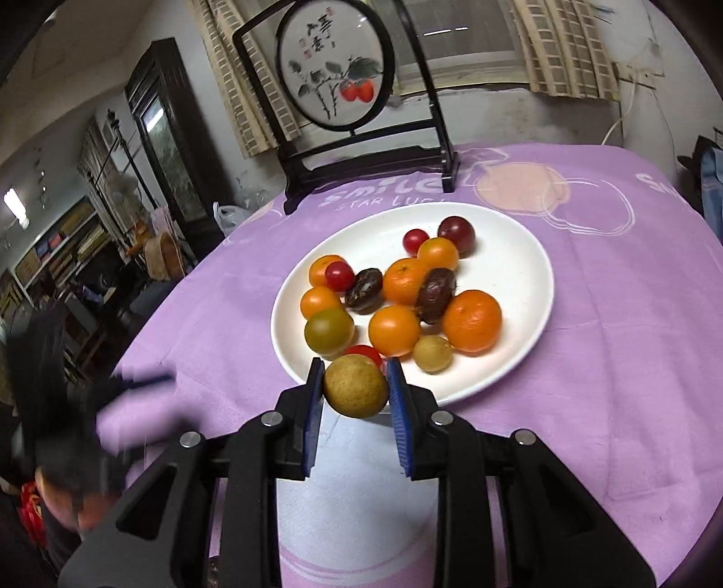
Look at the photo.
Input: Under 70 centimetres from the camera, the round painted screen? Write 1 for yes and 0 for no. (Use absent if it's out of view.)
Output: 1
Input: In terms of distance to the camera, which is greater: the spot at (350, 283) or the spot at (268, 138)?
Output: The spot at (268, 138) is the more distant one.
